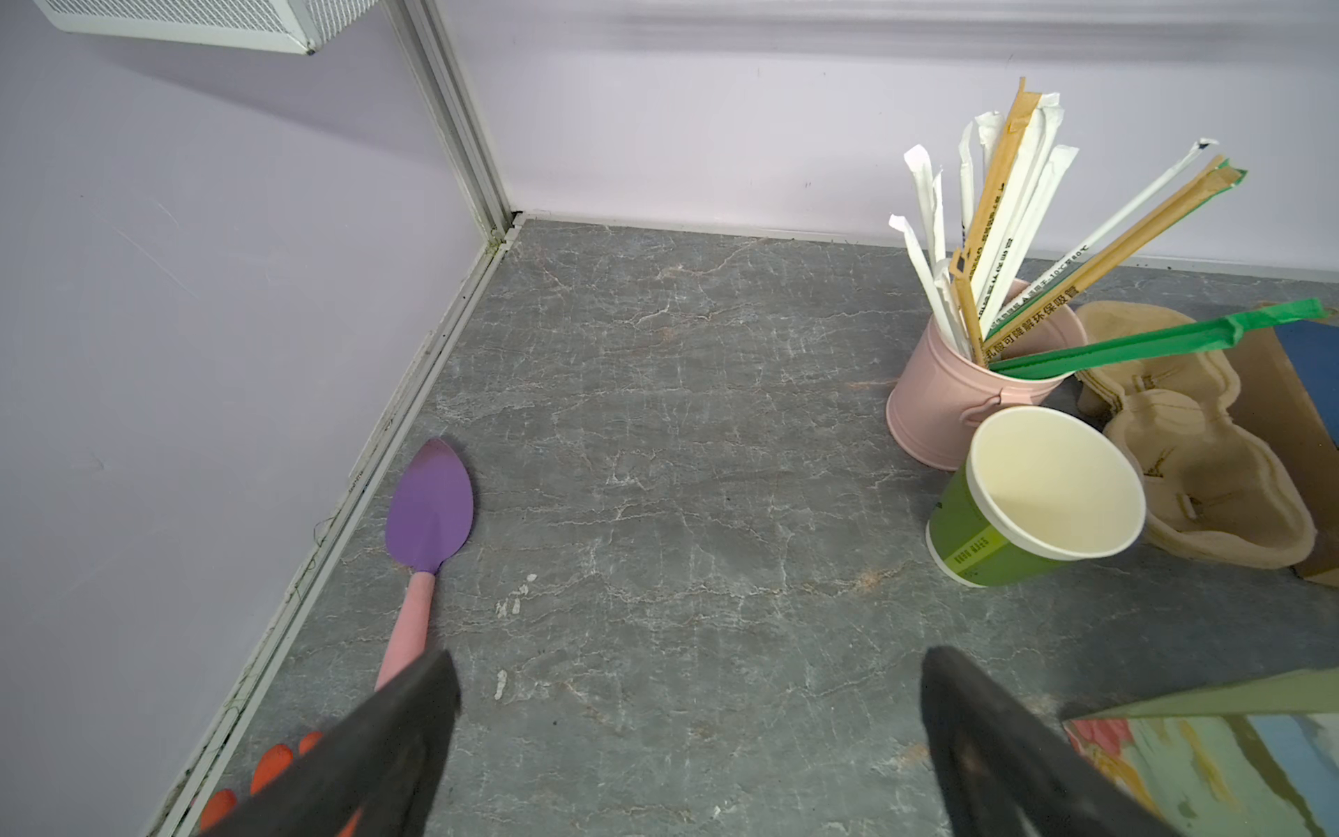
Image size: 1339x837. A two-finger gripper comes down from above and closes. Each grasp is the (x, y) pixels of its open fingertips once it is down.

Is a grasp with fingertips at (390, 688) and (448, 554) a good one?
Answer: Yes

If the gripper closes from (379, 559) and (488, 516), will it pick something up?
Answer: Yes

